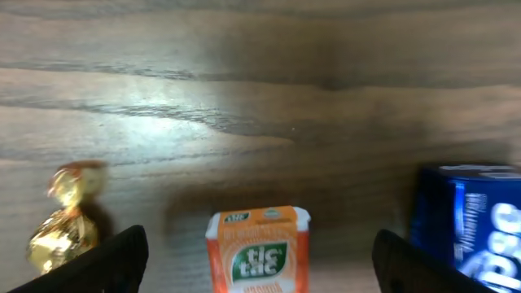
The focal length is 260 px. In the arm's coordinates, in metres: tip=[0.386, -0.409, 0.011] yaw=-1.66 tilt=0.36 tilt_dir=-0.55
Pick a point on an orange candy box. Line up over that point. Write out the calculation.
Orange candy box: pixel (260, 249)
Spot straight below the gripper: (255, 244)
Offset right in the image ≈ 0.002 m
Offset up in the image ≈ -0.002 m
Image right, in the arm's axes = (cos(yaw), sin(yaw)) = (cos(-1.66), sin(-1.66)) = (-0.089, -0.996)
Image up, in the arm's axes = (-sin(yaw), cos(yaw)) = (0.996, -0.089)
Move = offset right × image right + offset up × image up = 0.002 × (-0.089, -0.996) + (-0.002) × (0.996, -0.089) = (-0.002, -0.002) m
Target = tip + move = (0.386, -0.409) + (-0.002, -0.002) = (0.384, -0.411) m
Distance to move = √((-0.002)² + (-0.002)²) = 0.003 m
Lined up already (within 0.02 m)? 0.003 < 0.02, so yes
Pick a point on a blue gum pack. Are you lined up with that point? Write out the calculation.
Blue gum pack: pixel (471, 224)
Spot straight below the gripper: (255, 244)
Offset right in the image ≈ 0.079 m
Offset up in the image ≈ 0.008 m
Image right, in the arm's axes = (cos(yaw), sin(yaw)) = (cos(-1.66), sin(-1.66)) = (-0.089, -0.996)
Image up, in the arm's axes = (-sin(yaw), cos(yaw)) = (0.996, -0.089)
Move = offset right × image right + offset up × image up = 0.079 × (-0.089, -0.996) + 0.008 × (0.996, -0.089) = (0.001, -0.079) m
Target = tip + move = (0.386, -0.409) + (0.001, -0.079) = (0.387, -0.488) m
Distance to move = √(0.001² + (-0.079)²) = 0.079 m
Lined up (within 0.02 m)? 0.079 ≥ 0.02, so no
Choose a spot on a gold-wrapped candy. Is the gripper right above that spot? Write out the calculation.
Gold-wrapped candy: pixel (70, 216)
Spot straight below the gripper: (255, 244)
Offset right in the image ≈ -0.074 m
Offset up in the image ≈ 0.006 m
Image right, in the arm's axes = (cos(yaw), sin(yaw)) = (cos(-1.66), sin(-1.66)) = (-0.089, -0.996)
Image up, in the arm's axes = (-sin(yaw), cos(yaw)) = (0.996, -0.089)
Move = offset right × image right + offset up × image up = -0.074 × (-0.089, -0.996) + 0.006 × (0.996, -0.089) = (0.013, 0.073) m
Target = tip + move = (0.386, -0.409) + (0.013, 0.073) = (0.399, -0.336) m
Distance to move = √(0.013² + 0.073²) = 0.074 m
Lined up (within 0.02 m)? 0.074 ≥ 0.02, so no
